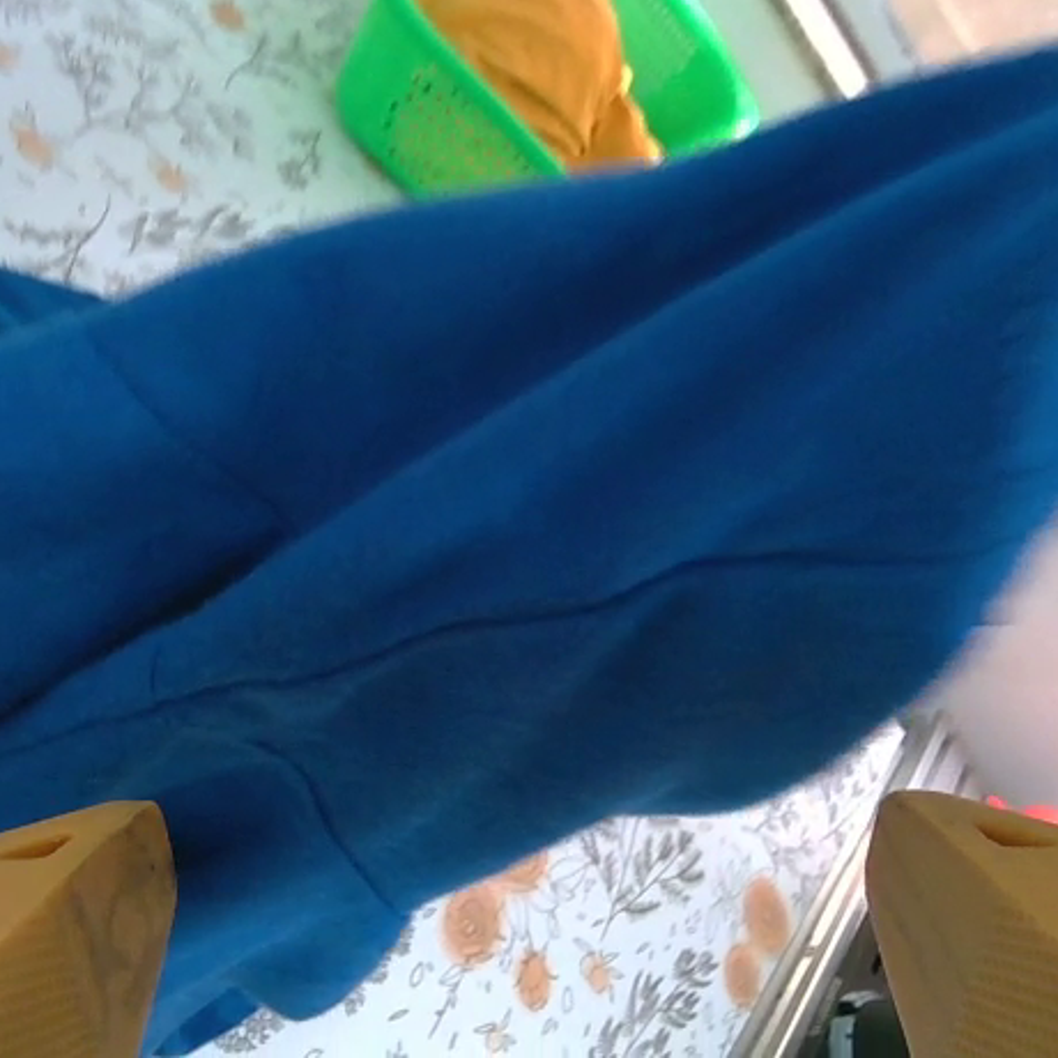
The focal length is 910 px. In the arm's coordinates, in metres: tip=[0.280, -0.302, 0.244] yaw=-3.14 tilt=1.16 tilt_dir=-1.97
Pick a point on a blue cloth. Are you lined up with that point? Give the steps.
Blue cloth: pixel (415, 541)
Spot straight below the gripper: (378, 880)
Gap right in the image ≈ -0.020 m (as if seen from straight overhead; perspective puts the point's pixel right of the landing spot)
Gap up in the image ≈ 0.024 m
Image right, in the arm's axes = (cos(yaw), sin(yaw)) = (cos(-3.14), sin(-3.14)) = (-1.000, -0.002)
Image up, in the arm's axes = (-sin(yaw), cos(yaw)) = (0.002, -1.000)
Move = gap right × image right + gap up × image up = -0.020 × (-1.000, -0.002) + 0.024 × (0.002, -1.000) = (0.020, -0.024) m
Goal = tip + move = (0.280, -0.302) + (0.020, -0.024) = (0.300, -0.326) m
Distance to move = √(0.020² + (-0.024)²) = 0.031 m
Lined up (within 0.02 m)? 0.031 ≥ 0.02, so no
